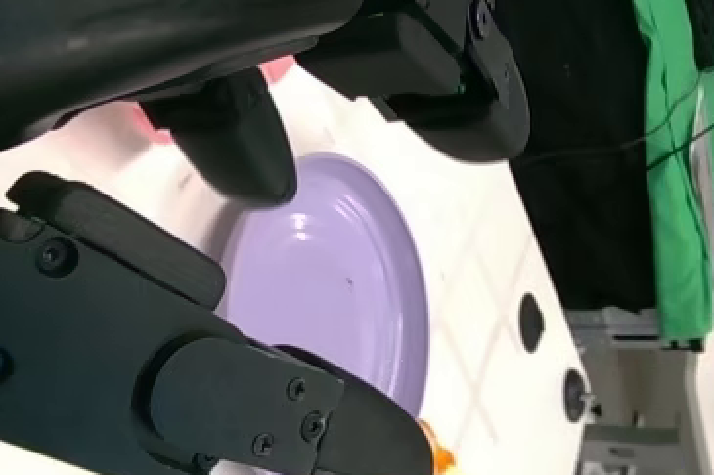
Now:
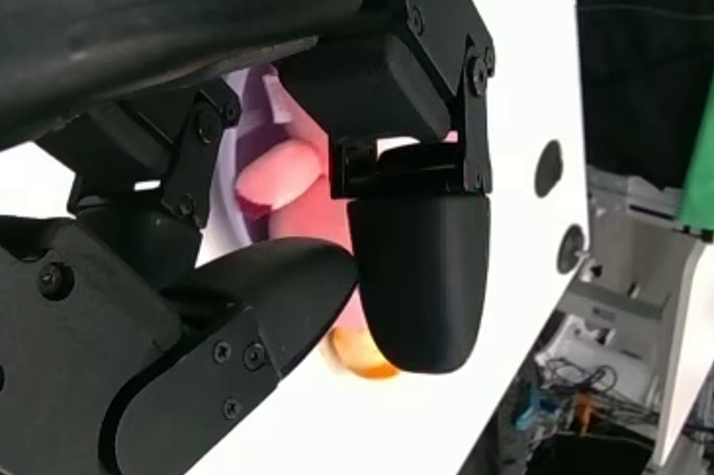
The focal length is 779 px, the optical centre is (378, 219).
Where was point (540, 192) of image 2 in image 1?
[530, 347]
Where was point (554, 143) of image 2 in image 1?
[528, 296]
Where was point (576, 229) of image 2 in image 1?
[573, 374]
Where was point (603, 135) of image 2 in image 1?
[567, 277]
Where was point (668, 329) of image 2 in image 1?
[689, 449]
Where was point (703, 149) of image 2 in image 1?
[663, 264]
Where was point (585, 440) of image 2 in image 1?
out of view
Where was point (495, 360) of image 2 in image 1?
out of view
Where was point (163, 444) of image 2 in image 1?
on the gripper
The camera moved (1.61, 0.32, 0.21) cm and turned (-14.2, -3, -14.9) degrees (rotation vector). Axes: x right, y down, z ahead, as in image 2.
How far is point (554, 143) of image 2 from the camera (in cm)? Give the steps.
In image 1: (528, 296)
Lens distortion: small
Without the rotation = (528, 296) rotated by (14.2, 3, 14.9) degrees = (570, 146)
Shift in x = 570 - 554 = 16 px
Pixels from centre = 570 - 378 = 192 px
Depth = (focal length · move right - pixels from centre · move ahead) / shift = (779 · 1.61 - 192 · 0.21) / 16 = (1254.19 - 40.32) / 16 = 1213.87 / 16 = 75.9 cm
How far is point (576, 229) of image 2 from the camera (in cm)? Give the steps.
In image 1: (573, 374)
Lens distortion: small
Without the rotation = (573, 374) rotated by (14.2, 3, 14.9) degrees = (590, 231)
Shift in x = 590 - 576 = 14 px
Pixels from centre = 590 - 378 = 212 px
Depth = (focal length · move right - pixels from centre · move ahead) / shift = (779 · 1.61 - 212 · 0.21) / 14 = (1254.19 - 44.52) / 14 = 1209.67 / 14 = 86.4 cm
